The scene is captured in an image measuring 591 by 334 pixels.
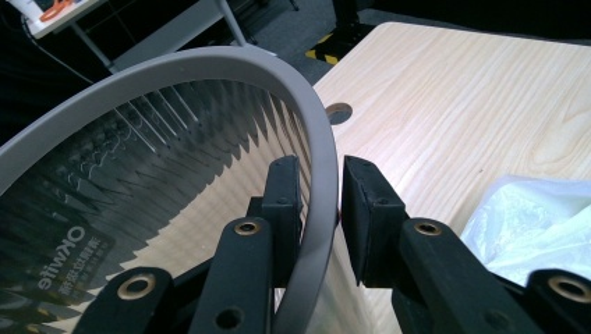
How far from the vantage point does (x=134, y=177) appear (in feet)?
0.695

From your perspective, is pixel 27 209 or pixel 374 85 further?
pixel 374 85

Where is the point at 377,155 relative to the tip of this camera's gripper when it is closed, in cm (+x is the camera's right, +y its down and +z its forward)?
(10.0, -2.4, 29.4)

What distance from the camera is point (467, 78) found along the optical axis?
1.433 ft

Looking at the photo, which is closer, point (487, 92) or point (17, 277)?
point (17, 277)

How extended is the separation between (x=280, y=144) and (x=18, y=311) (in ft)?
0.570

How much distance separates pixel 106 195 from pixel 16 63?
6.230 ft

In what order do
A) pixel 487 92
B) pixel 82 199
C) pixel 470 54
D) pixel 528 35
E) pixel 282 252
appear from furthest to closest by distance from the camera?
pixel 528 35 > pixel 470 54 > pixel 487 92 > pixel 82 199 > pixel 282 252

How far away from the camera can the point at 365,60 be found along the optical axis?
0.542 metres

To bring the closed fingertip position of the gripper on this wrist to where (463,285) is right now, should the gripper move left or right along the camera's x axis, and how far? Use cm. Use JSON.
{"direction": "right", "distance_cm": 2.0}

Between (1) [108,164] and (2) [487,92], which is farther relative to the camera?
(2) [487,92]

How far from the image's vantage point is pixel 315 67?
166.7 cm

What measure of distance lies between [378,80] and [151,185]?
402mm

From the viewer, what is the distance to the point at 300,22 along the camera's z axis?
2.035 metres

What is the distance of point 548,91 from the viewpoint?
0.381m

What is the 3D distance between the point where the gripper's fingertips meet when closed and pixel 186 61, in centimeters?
12.3

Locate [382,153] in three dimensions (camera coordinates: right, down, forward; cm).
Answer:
(11.7, -1.8, 40.5)

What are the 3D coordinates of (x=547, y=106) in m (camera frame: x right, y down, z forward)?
(0.309, -0.075, 0.368)

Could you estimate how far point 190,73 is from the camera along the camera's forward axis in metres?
0.186

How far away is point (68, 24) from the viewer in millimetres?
1148

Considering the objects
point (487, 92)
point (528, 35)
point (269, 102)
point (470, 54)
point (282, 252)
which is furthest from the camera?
point (528, 35)

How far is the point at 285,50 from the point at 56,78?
4.235 ft

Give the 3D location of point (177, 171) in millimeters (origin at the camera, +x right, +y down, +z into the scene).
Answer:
(-86, 3, 221)

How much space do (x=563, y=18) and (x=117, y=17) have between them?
195.3 centimetres

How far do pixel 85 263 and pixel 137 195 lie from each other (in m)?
0.053

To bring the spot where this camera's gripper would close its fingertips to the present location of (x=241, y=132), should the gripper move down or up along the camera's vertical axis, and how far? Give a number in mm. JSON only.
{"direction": "up", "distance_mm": 30}

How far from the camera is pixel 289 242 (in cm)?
7.6
